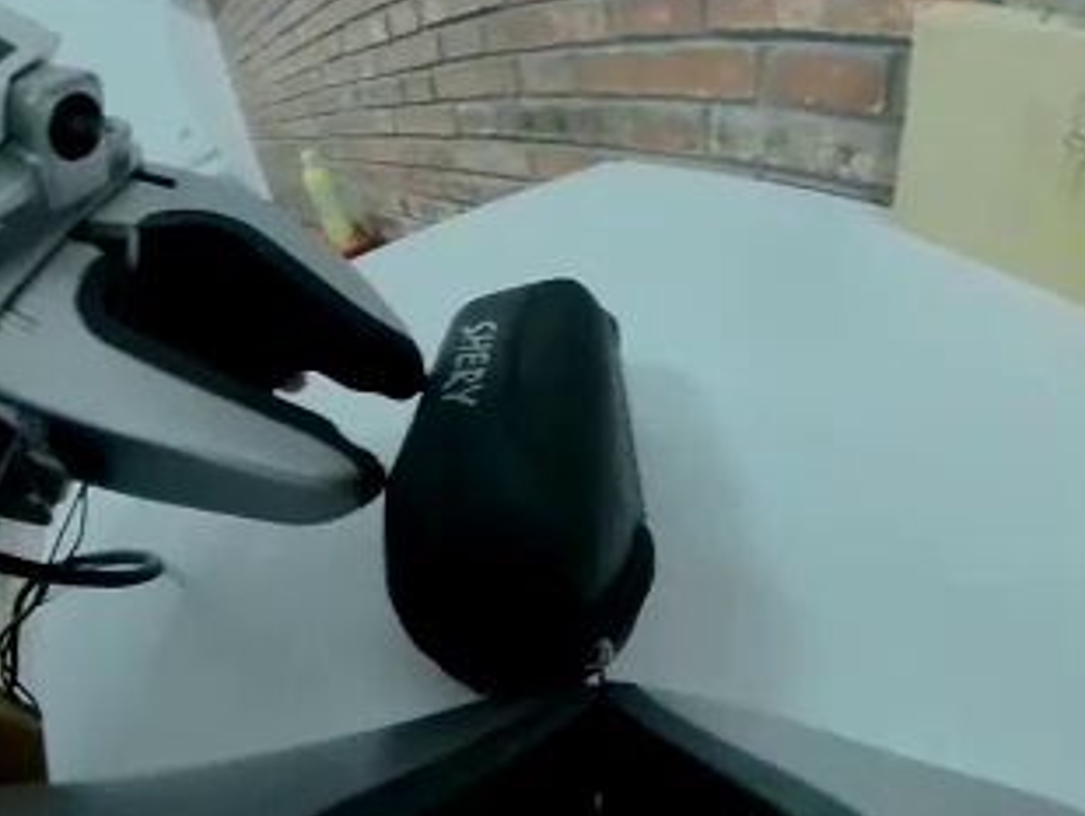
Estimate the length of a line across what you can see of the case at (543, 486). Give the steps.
True size ~ 6.5 cm
Edges: (385, 513), (637, 471)
Size in pixels = sqrt((637 - 385)**2 + (513 - 471)**2) = 255 px
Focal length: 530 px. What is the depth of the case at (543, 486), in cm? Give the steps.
Depth = focal length * true size / size in pixels = 530 * 6.5 / 255 = 13.5 cm
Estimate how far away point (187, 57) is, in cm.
150.3
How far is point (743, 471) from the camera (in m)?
0.207
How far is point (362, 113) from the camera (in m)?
0.994
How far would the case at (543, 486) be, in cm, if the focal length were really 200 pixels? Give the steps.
Depth = focal length * true size / size in pixels = 200 * 6.5 / 255 = 5.1 cm
